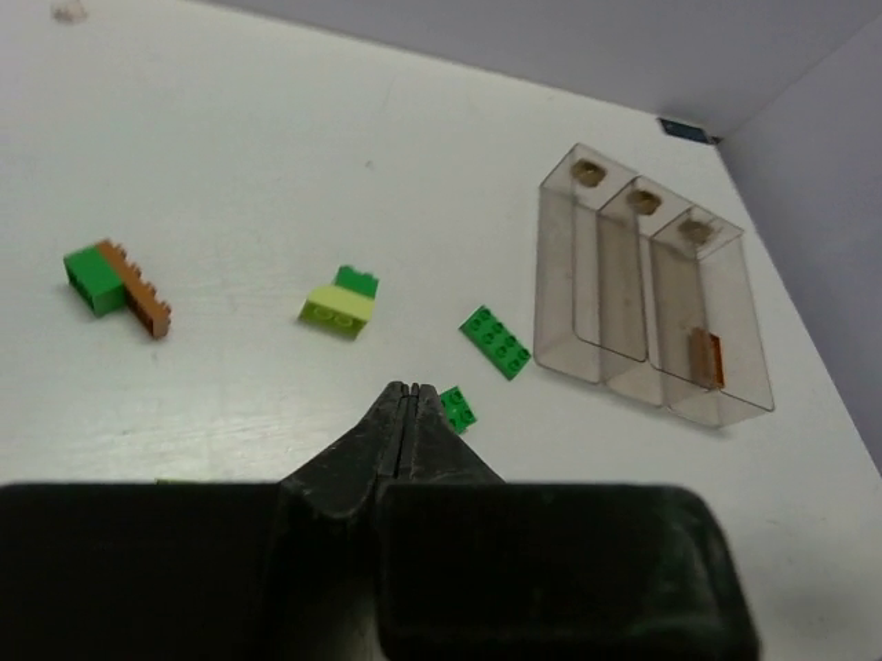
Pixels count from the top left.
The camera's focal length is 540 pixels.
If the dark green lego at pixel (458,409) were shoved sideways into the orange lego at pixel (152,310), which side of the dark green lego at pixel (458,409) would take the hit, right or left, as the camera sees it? left
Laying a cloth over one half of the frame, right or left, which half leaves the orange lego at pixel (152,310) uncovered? right
